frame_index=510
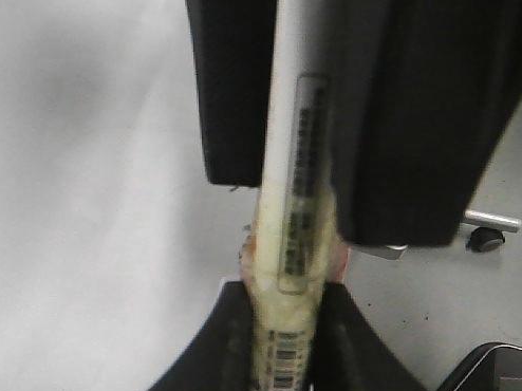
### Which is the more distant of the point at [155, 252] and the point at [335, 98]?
the point at [155, 252]

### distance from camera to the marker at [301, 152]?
9.4 cm

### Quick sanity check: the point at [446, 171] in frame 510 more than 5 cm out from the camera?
yep

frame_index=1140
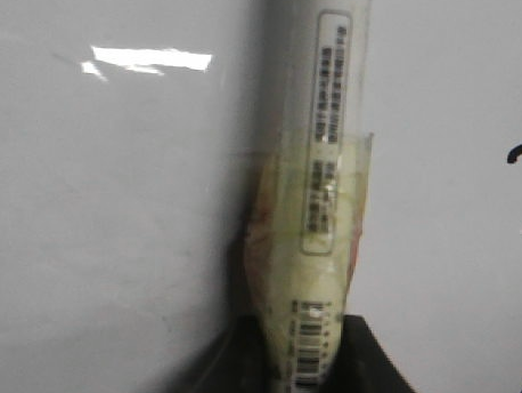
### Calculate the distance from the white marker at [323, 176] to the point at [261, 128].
2.4 cm

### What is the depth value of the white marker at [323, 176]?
9.3 cm

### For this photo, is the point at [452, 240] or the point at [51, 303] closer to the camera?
the point at [51, 303]

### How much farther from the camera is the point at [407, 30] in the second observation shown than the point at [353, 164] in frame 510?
4.2 cm

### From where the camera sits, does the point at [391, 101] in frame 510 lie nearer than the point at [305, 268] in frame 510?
yep

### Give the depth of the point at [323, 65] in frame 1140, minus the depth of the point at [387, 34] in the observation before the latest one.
2.2 cm

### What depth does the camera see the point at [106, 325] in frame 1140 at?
10.7 cm

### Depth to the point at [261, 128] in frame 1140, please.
11.2 cm

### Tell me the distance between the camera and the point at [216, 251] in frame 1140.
11.4 cm

